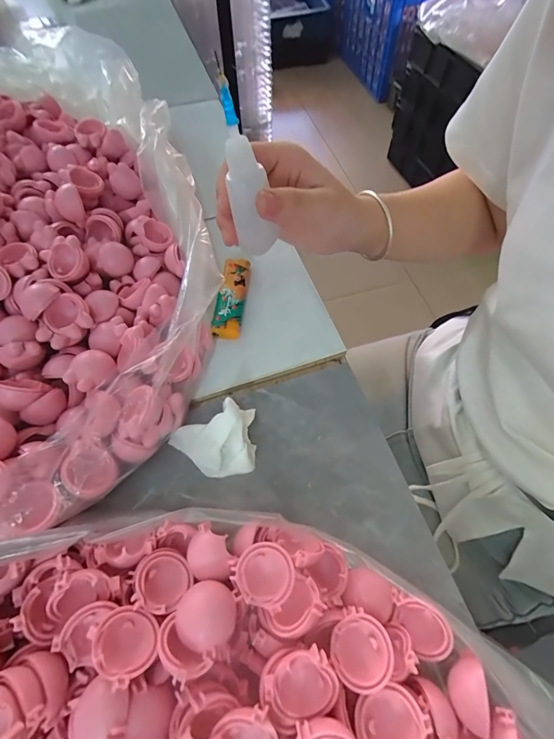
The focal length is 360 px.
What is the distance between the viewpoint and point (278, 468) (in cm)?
24.5

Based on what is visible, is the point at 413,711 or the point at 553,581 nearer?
the point at 413,711

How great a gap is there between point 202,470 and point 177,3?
61.32 inches

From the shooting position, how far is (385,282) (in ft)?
1.85

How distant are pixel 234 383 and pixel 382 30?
91.66 inches

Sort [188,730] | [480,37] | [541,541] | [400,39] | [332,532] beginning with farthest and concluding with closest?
1. [400,39]
2. [480,37]
3. [541,541]
4. [332,532]
5. [188,730]

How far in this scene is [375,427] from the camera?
25.8 cm

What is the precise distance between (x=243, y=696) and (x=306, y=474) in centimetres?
11.7

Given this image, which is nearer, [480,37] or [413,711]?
[413,711]

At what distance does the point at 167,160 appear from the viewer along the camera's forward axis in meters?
0.33

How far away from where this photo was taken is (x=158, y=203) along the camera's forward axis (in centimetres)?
33.8

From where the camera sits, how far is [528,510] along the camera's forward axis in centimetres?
31.6

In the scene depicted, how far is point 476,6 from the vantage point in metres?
1.07

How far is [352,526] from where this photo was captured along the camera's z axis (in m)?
0.23

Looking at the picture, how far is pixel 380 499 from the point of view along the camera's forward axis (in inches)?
9.30

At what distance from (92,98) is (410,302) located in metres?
0.49

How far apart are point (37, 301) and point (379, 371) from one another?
415mm

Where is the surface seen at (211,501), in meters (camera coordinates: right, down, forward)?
(-0.043, 0.087, 0.236)

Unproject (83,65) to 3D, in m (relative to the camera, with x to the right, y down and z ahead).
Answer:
(-0.249, -0.391, 0.462)

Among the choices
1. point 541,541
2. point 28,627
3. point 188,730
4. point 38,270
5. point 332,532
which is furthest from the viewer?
point 541,541

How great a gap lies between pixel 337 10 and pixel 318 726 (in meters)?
2.99

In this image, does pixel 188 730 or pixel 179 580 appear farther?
pixel 179 580

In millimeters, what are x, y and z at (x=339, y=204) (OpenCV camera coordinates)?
(44, -116, 253)
